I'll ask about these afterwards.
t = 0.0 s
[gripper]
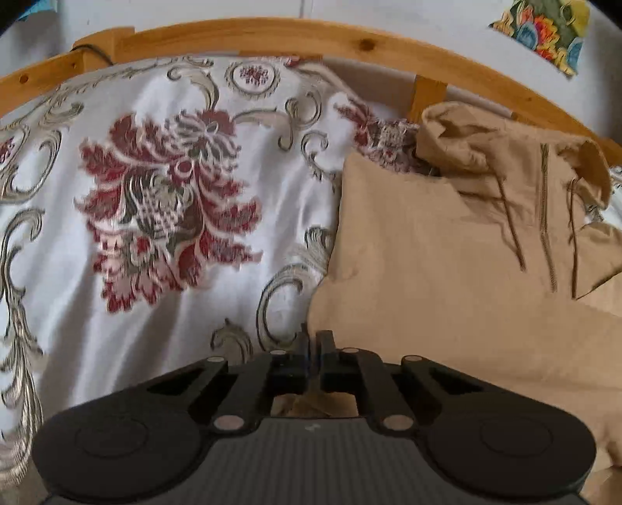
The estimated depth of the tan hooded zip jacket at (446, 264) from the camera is 0.21 m.
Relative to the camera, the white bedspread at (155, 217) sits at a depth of 0.19 m.
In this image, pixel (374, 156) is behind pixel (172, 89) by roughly 0.11 m.
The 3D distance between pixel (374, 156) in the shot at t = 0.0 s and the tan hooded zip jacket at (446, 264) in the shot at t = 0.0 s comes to 0.19 m.
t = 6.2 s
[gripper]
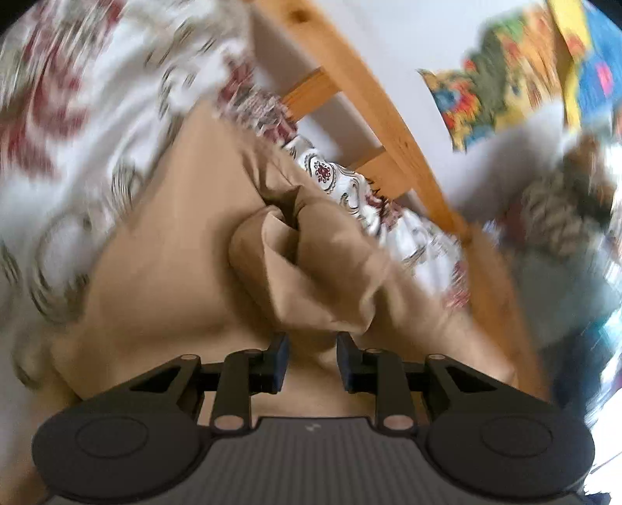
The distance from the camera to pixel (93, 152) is 0.14 m.
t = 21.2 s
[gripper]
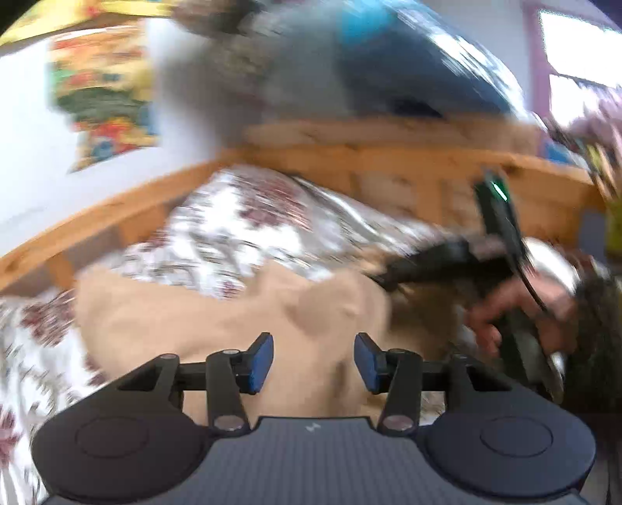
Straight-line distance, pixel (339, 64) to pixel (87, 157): 0.58 m.
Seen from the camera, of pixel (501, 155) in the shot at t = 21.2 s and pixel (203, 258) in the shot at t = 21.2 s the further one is pixel (203, 258) in the shot at t = 21.2 s.
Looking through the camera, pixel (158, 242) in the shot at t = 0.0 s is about 0.18 m away.
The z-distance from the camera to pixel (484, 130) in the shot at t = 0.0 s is 0.27 m.
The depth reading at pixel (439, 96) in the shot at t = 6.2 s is 0.45 m.
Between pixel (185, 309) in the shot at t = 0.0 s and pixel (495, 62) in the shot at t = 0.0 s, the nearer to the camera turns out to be pixel (185, 309) in the shot at t = 0.0 s.
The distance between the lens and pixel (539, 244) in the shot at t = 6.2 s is 0.51 m.
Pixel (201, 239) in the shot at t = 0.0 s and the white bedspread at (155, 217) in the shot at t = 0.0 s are 0.04 m apart.
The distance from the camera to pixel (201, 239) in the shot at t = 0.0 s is 0.21 m.
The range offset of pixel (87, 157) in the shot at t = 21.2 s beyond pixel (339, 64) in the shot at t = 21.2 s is 0.07 m.
